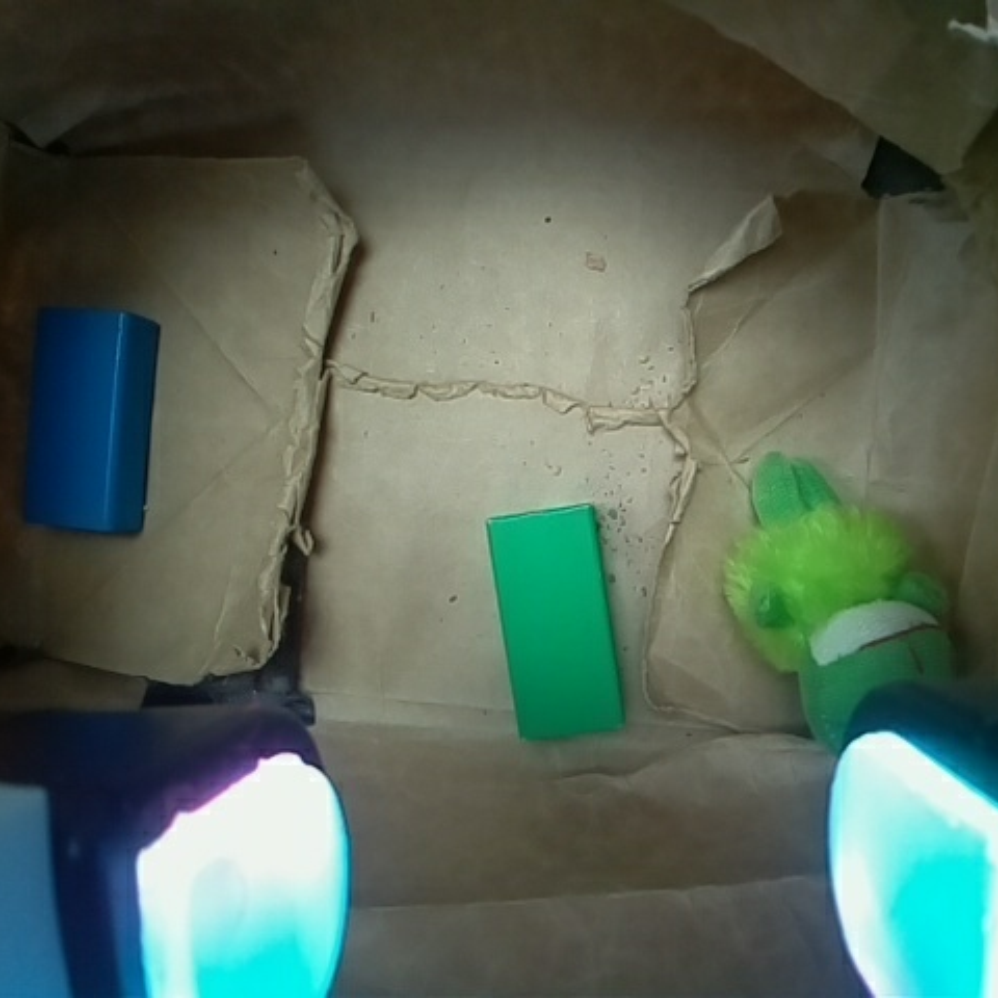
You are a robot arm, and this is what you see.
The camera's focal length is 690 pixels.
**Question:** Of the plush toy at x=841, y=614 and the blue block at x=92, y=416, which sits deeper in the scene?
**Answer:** The blue block.

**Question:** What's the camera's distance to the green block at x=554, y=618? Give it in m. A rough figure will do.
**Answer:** 0.19 m.

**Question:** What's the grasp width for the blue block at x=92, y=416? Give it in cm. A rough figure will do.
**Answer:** 3 cm.

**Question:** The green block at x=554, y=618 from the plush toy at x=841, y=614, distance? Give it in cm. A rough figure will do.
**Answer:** 8 cm.

